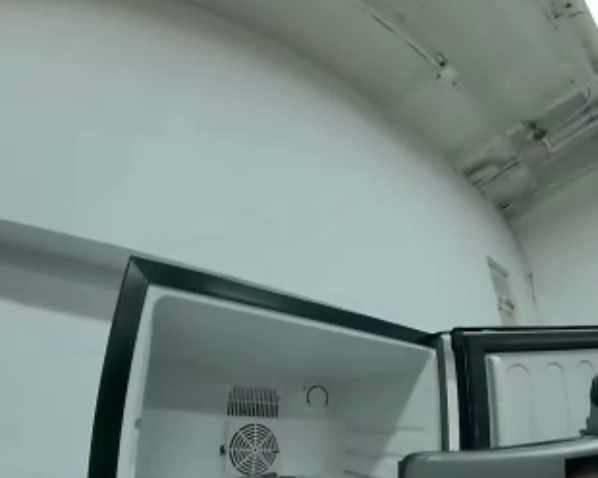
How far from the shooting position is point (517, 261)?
7.805 feet

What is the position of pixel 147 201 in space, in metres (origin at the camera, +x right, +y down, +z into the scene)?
(-0.419, -0.121, 0.785)

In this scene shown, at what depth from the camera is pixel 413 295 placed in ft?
3.896

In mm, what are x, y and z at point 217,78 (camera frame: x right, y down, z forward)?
(-353, -740, 1289)

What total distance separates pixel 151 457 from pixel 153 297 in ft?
0.849

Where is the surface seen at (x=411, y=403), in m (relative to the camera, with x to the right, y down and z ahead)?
(0.166, 0.226, 0.353)

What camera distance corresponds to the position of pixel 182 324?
0.875ft

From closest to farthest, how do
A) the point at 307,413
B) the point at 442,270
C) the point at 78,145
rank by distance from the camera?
the point at 307,413, the point at 78,145, the point at 442,270

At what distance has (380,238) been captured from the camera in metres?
1.267

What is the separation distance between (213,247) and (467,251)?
1587 mm

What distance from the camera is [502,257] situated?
6.990 ft

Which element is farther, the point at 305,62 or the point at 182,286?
the point at 305,62

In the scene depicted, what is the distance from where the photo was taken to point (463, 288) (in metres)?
1.483

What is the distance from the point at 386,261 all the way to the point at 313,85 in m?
1.159

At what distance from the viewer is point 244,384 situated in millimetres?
410

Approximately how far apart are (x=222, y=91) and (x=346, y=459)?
1.386 m

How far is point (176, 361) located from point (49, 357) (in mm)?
504

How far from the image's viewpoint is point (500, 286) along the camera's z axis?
1887mm

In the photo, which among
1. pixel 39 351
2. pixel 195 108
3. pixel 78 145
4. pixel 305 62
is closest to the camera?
pixel 39 351

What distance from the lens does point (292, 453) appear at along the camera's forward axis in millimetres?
381

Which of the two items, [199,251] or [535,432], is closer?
[535,432]

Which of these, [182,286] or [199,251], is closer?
[182,286]

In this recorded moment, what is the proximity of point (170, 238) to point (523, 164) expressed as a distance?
9.909 ft
